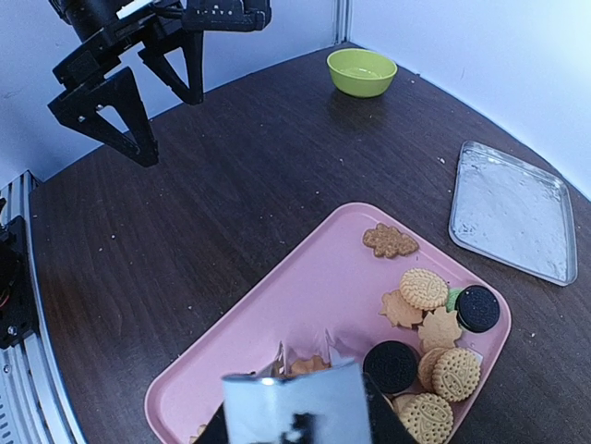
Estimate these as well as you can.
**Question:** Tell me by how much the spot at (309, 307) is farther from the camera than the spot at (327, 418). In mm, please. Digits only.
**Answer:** 215

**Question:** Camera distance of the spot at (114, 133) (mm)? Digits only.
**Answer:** 185

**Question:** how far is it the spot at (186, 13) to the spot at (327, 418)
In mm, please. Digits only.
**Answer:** 206

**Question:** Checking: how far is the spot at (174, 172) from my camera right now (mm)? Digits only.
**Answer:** 385

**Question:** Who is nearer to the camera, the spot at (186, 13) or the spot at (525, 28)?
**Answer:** spot at (186, 13)

